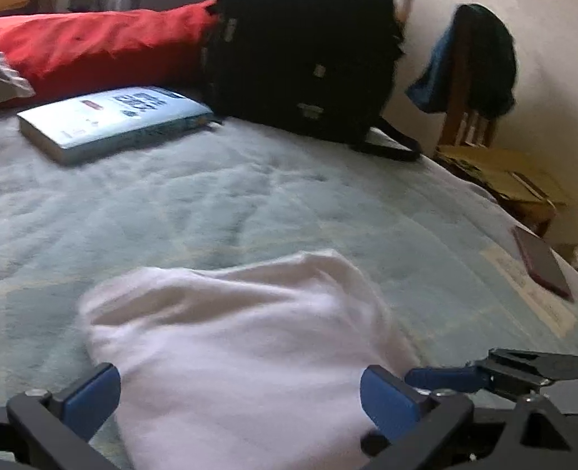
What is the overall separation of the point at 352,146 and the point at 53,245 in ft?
1.709

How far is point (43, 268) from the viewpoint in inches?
11.83

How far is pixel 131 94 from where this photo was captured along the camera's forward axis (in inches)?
25.59

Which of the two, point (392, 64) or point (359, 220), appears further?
point (392, 64)

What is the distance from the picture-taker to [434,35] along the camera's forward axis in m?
1.680

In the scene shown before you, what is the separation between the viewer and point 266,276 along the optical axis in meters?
0.310

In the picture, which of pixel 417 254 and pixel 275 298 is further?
pixel 417 254

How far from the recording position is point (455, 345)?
1.130 ft

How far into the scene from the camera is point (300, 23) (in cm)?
66.0

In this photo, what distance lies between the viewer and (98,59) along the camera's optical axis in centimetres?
68.4

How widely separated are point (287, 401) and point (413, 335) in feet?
0.518

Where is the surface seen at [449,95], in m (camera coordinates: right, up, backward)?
(0.530, 0.456, -1.234)

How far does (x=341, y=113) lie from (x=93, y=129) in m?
0.415

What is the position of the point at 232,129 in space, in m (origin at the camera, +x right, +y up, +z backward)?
(-0.090, 0.171, -0.657)

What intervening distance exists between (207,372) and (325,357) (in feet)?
0.254

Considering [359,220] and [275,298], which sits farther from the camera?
[359,220]

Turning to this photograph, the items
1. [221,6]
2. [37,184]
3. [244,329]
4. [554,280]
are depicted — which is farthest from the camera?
[221,6]

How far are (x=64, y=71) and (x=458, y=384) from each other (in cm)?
77.5

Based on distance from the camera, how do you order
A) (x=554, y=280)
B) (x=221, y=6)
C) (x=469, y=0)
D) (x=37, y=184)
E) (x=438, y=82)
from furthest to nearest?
1. (x=469, y=0)
2. (x=438, y=82)
3. (x=221, y=6)
4. (x=554, y=280)
5. (x=37, y=184)

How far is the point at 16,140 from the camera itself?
504mm

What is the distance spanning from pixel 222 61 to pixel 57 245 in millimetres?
495

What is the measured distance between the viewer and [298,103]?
2.312ft

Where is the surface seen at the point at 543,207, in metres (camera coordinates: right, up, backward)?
(0.811, 0.103, -1.143)
